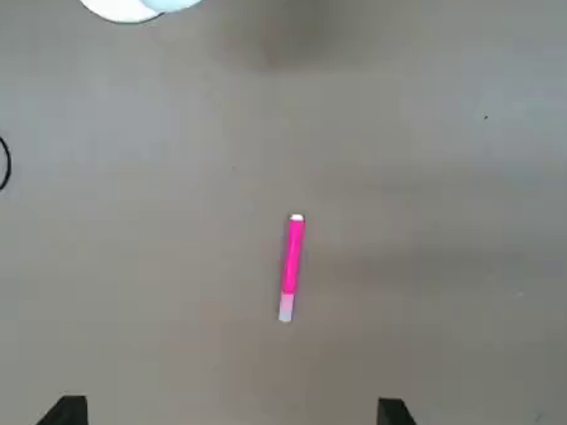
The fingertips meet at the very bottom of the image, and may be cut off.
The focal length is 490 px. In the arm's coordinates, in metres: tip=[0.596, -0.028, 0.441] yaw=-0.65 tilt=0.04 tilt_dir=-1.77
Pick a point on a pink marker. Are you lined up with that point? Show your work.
Pink marker: at (298, 220)
Going straight down, the gripper lands at: (254, 227)
Error right in the picture ~ 0.052 m
Error up in the picture ~ 0.009 m
Picture right, in the arm's axes = (cos(yaw), sin(yaw)) = (cos(-0.65), sin(-0.65)) = (0.796, -0.605)
Picture up, in the arm's axes = (-sin(yaw), cos(yaw)) = (0.605, 0.796)
Move = error right * picture right + error up * picture up = 0.052 * (0.796, -0.605) + 0.009 * (0.605, 0.796) = (0.047, -0.024) m
Goal = tip + move = (0.596, -0.028) + (0.047, -0.024) = (0.643, -0.052) m
Length of the move = sqrt(0.047**2 + (-0.024)**2) = 0.053 m
Lined up (within 0.02 m)? 0.053 >= 0.02, so no
